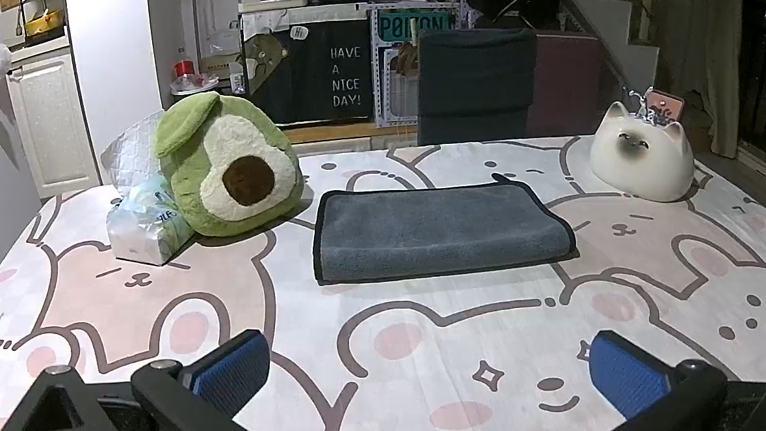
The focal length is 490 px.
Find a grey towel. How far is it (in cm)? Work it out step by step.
Pixel: (440, 230)
Endpoints: (313, 241), (558, 216)
Apparent span = √((558 - 313)² + (241 - 216)²) = 246 px
True span ≈ 30.0 cm
Distance = focal length · true span / apparent span = 490 · 30.0 / 246 = 59.8 cm
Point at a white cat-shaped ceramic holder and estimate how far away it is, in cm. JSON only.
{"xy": [641, 163], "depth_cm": 66.4}
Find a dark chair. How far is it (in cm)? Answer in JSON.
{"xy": [475, 85], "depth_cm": 142.6}
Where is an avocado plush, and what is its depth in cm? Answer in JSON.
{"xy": [229, 165], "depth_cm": 55.7}
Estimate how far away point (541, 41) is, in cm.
198.1
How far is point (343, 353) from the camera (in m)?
0.425
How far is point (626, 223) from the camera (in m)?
0.628
